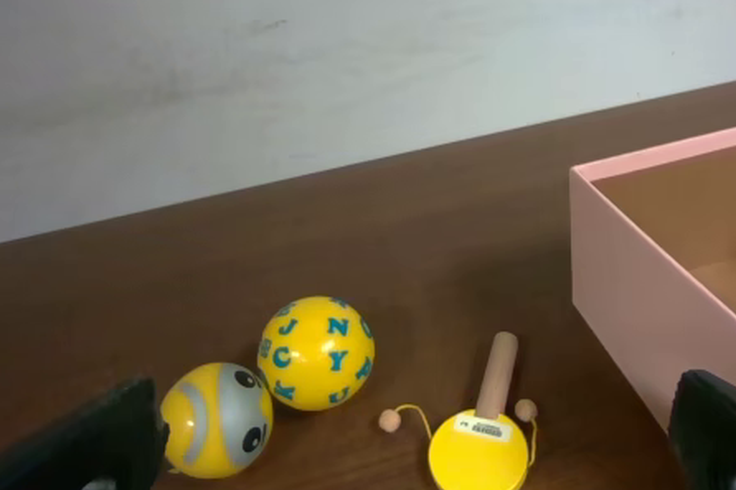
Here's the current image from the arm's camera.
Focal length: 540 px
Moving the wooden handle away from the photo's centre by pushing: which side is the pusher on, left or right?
Left
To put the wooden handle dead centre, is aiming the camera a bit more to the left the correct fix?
No
